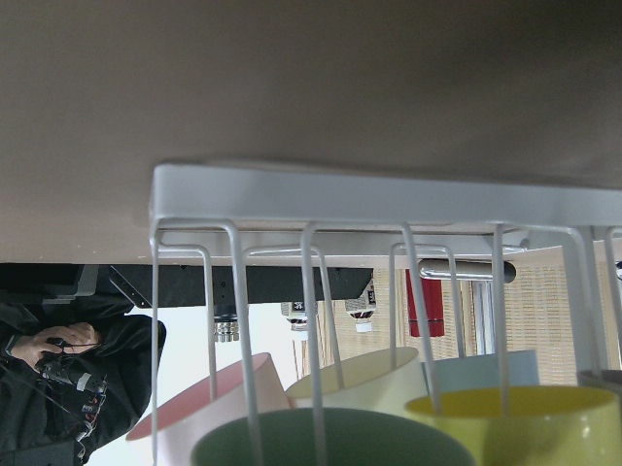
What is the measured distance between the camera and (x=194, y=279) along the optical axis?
0.518 m

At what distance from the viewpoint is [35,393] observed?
128.7 centimetres

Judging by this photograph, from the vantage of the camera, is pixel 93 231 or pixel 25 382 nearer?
pixel 93 231

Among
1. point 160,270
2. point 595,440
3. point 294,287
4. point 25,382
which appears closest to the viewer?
point 595,440

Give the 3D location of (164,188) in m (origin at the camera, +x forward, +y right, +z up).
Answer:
(0.119, -0.039, 0.012)

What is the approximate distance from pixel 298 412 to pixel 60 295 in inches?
15.72

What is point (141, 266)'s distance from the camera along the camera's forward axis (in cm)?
47.7

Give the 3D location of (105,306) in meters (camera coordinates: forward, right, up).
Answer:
(1.313, -0.598, -0.205)

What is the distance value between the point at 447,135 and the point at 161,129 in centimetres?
6.7

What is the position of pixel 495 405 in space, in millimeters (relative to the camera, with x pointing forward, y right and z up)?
(188, 76, -71)

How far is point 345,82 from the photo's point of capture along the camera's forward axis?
0.263ft

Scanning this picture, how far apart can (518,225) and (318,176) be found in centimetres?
7.6

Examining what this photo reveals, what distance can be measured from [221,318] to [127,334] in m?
0.689

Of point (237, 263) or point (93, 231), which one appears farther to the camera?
point (93, 231)

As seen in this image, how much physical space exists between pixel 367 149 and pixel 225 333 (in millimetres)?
786

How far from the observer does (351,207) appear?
5.33 inches

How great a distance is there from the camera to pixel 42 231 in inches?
9.24

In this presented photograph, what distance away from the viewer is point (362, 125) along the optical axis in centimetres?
10.2

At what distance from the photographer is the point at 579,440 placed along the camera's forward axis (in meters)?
0.144

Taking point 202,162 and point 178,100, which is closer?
point 178,100

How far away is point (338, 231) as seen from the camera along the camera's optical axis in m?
0.273

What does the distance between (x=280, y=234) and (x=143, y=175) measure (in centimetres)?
13.3

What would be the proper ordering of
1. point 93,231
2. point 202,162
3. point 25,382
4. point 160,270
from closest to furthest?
point 202,162
point 93,231
point 160,270
point 25,382
